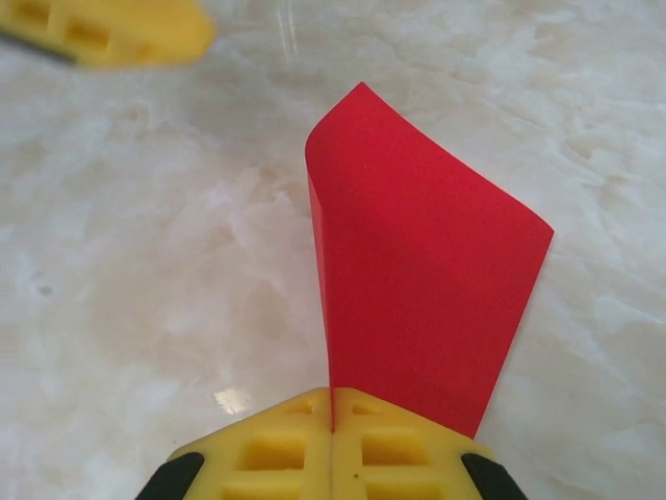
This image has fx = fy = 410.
1. Depth estimate for the point at (x=288, y=121), please.
Approx. 20.8 centimeters
2. Say how far the point at (x=244, y=39) is from the paper near (x=416, y=281).
Approx. 20.0 centimeters
3. Tell me how far it is between the point at (x=517, y=350) and the point at (x=288, y=121).
Approx. 14.9 centimeters
4. Figure out the depth difference between the paper near (x=416, y=281) and the closer point at (x=251, y=442)
Approx. 8.2 centimeters
5. Distance from camera to the point at (x=53, y=263) minus distance to the point at (x=110, y=352): what is it?
Approx. 2.3 centimeters
6. The point at (x=244, y=39) — depth?
Approx. 25.6 centimeters
7. Can you tell how far the point at (x=517, y=350) is from the camera?
Approx. 13.5 centimeters
8. How far does the camera sit from the point at (x=544, y=140)?
Approx. 19.1 centimeters
